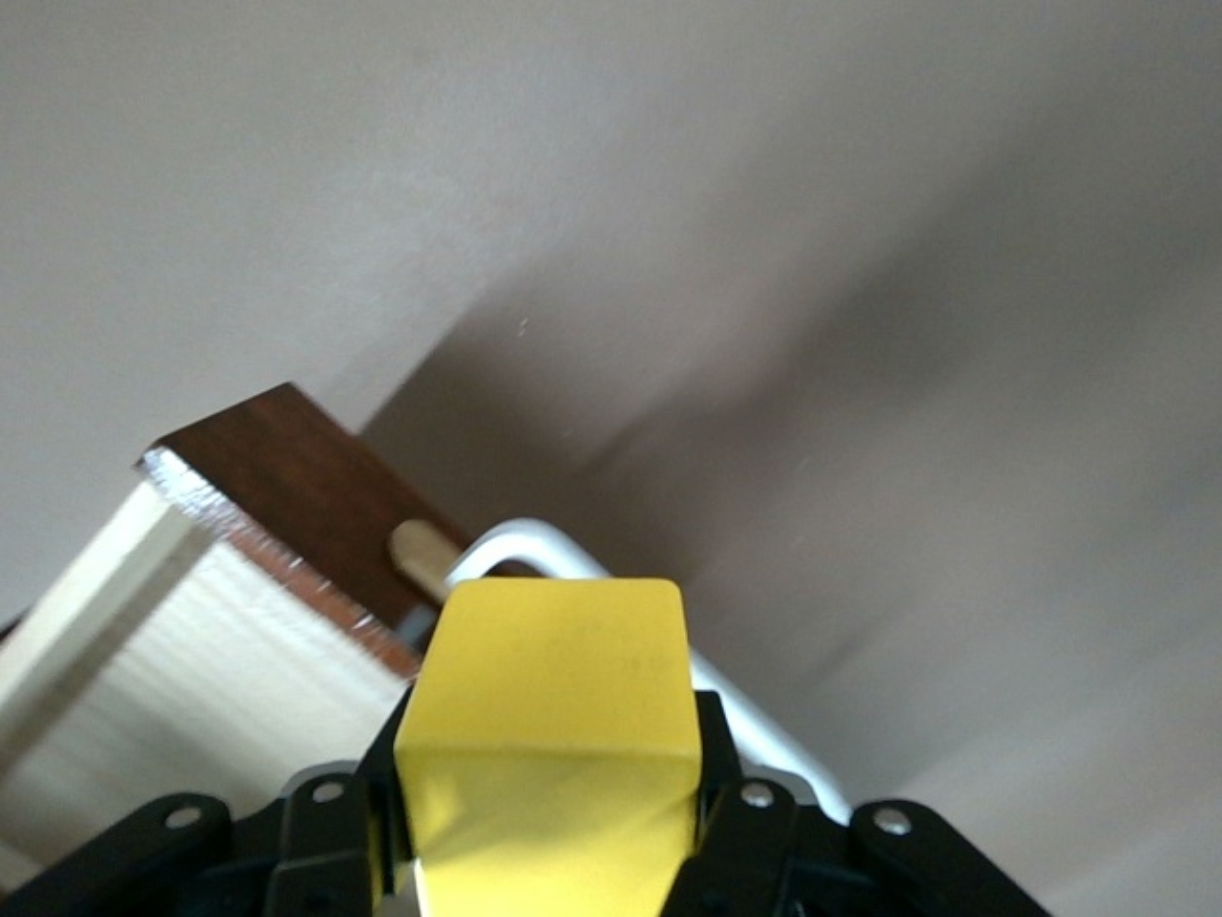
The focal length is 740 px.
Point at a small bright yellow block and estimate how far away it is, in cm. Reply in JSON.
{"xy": [548, 740], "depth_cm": 11.4}
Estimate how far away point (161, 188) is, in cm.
33.4
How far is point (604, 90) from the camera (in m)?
0.313
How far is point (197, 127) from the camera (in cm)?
32.5
